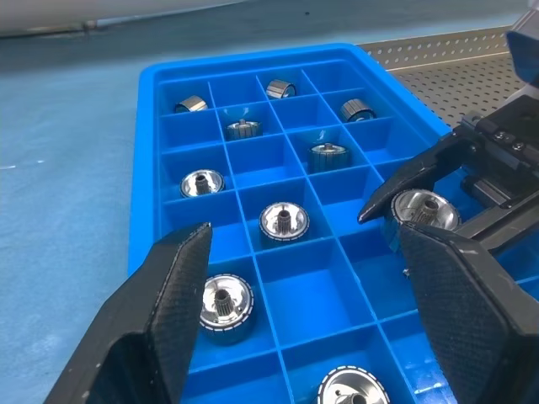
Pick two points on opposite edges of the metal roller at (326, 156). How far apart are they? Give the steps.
Actual size ≈ 3.3 cm
Edge pixels: (308, 160), (349, 153)
Apparent size = √((349 - 308)² + (160 - 153)²) = 42 px
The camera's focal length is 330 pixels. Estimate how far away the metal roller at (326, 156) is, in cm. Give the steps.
Distance from the camera = focal length × actual size / apparent size = 330 × 3.3 / 42 = 25.9 cm
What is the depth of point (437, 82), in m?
0.421
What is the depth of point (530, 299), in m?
0.063
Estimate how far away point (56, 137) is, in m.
0.359
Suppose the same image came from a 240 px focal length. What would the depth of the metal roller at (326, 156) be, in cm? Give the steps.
Distance from the camera = focal length × actual size / apparent size = 240 × 3.3 / 42 = 18.9 cm
